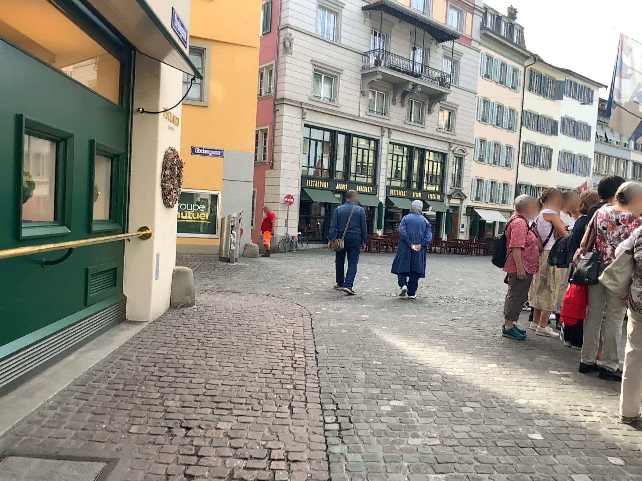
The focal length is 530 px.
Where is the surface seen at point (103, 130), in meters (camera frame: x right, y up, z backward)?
(-1.93, 1.00, -4.83)

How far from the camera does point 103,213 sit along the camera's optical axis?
489cm

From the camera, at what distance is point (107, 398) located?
355cm

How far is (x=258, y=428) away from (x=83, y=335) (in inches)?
79.9

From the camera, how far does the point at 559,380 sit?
4.29 meters

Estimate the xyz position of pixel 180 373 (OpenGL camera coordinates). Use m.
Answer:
(-1.06, -1.04, -4.18)

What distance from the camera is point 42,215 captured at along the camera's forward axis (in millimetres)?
4141

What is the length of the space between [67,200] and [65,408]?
166 cm

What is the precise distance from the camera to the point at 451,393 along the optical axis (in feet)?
13.0

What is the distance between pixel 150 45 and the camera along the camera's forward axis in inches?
174

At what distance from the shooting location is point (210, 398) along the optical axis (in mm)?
3707

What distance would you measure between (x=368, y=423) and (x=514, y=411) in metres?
1.03

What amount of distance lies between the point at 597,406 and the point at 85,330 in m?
4.03

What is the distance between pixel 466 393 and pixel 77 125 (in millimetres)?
3673

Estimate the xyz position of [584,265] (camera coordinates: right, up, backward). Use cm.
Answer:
(225, -21, -448)

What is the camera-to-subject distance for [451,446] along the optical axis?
307cm

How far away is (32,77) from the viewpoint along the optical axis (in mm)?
3580

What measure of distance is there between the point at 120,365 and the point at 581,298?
3847mm
